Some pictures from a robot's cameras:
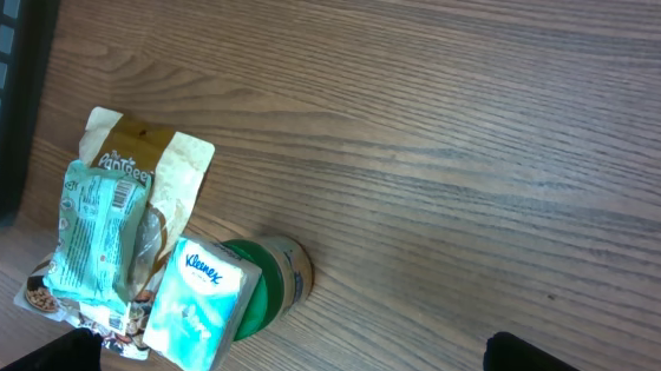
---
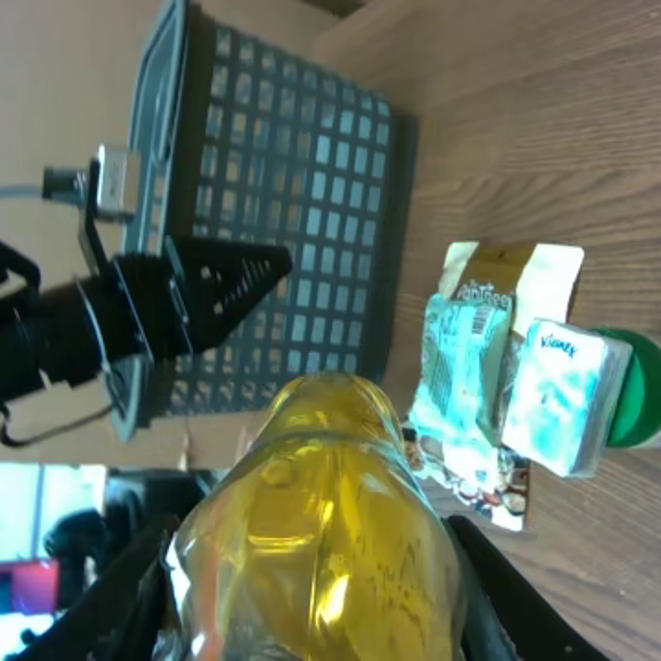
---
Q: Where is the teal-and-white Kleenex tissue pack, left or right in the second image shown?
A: right
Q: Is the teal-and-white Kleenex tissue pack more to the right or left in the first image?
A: left
